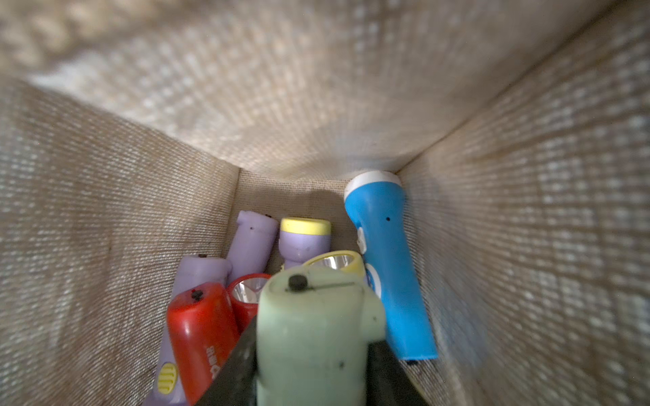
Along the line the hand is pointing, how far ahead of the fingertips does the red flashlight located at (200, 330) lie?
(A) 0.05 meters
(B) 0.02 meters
B
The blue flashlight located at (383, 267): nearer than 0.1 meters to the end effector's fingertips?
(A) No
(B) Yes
B
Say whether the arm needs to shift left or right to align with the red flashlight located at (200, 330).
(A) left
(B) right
A
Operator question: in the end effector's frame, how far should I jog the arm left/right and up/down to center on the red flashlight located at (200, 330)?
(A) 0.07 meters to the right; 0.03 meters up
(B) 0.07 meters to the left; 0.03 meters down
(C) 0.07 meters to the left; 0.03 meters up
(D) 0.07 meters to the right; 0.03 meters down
B
